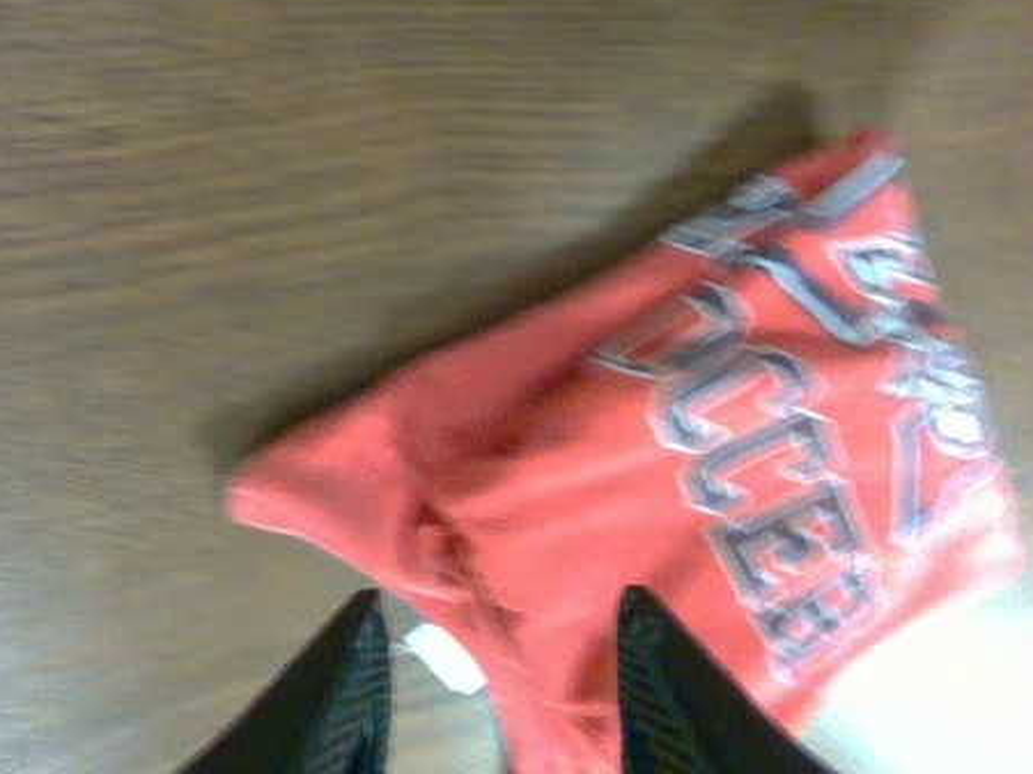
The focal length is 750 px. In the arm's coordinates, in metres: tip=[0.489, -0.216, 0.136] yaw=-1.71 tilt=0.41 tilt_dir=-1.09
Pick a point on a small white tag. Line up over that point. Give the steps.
Small white tag: pixel (428, 639)
Where the gripper would land: (349, 371)
Offset right in the image ≈ 0.023 m
Offset up in the image ≈ -0.099 m
Image right, in the arm's axes = (cos(yaw), sin(yaw)) = (cos(-1.71), sin(-1.71)) = (-0.139, -0.990)
Image up, in the arm's axes = (-sin(yaw), cos(yaw)) = (0.990, -0.139)
Move = offset right · image right + offset up · image up = 0.023 · (-0.139, -0.990) + (-0.099) · (0.990, -0.139) = (-0.101, -0.009) m
Goal = tip + move = (0.489, -0.216) + (-0.101, -0.009) = (0.388, -0.225) m
Length of the move = √((-0.101)² + (-0.009)²) = 0.101 m
Lined up before moving (within 0.02 m)? 0.101 ≥ 0.02, so no
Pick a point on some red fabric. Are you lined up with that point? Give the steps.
Red fabric: pixel (786, 494)
Where the gripper would land: (349, 371)
Offset right in the image ≈ 0.139 m
Offset up in the image ≈ -0.045 m
Image right, in the arm's axes = (cos(yaw), sin(yaw)) = (cos(-1.71), sin(-1.71)) = (-0.139, -0.990)
Image up, in the arm's axes = (-sin(yaw), cos(yaw)) = (0.990, -0.139)
Move = offset right · image right + offset up · image up = 0.139 · (-0.139, -0.990) + (-0.045) · (0.990, -0.139) = (-0.064, -0.131) m
Goal = tip + move = (0.489, -0.216) + (-0.064, -0.131) = (0.425, -0.347) m
Length of the move = √((-0.064)² + (-0.131)²) = 0.146 m
Lined up (within 0.02 m)? 0.146 ≥ 0.02, so no
